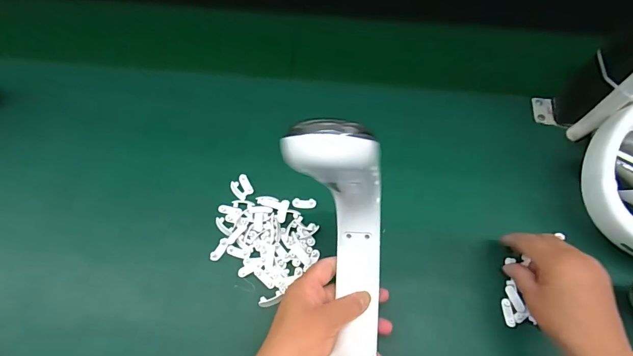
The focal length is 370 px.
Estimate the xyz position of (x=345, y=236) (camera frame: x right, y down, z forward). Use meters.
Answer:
(0.028, 0.057, 0.361)

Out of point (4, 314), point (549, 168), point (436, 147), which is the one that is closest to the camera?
point (4, 314)

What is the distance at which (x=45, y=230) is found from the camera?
0.432 meters

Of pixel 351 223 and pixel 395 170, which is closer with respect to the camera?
pixel 351 223

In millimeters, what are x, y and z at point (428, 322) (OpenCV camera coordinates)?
(119, 152, 393)

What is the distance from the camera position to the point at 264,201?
444 millimetres

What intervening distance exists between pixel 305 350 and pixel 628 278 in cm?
35.8

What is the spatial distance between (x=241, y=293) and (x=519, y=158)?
0.394 m

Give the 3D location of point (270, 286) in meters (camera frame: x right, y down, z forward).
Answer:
(-0.050, 0.118, 0.404)

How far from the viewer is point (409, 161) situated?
0.544 m

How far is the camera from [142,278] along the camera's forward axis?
0.423 meters

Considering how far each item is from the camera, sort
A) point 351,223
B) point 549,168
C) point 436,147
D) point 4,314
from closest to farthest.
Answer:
point 351,223 < point 4,314 < point 549,168 < point 436,147

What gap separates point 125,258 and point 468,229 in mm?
416

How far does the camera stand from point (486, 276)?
0.417m

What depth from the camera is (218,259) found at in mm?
419

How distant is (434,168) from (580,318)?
0.260m

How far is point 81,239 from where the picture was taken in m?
0.436

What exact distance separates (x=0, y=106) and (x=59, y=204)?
19.6cm

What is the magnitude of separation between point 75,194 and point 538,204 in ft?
1.880

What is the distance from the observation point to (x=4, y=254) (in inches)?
16.32

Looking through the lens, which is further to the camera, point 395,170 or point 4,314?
point 395,170

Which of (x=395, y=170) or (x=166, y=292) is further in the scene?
(x=395, y=170)

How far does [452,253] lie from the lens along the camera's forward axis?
0.437 metres
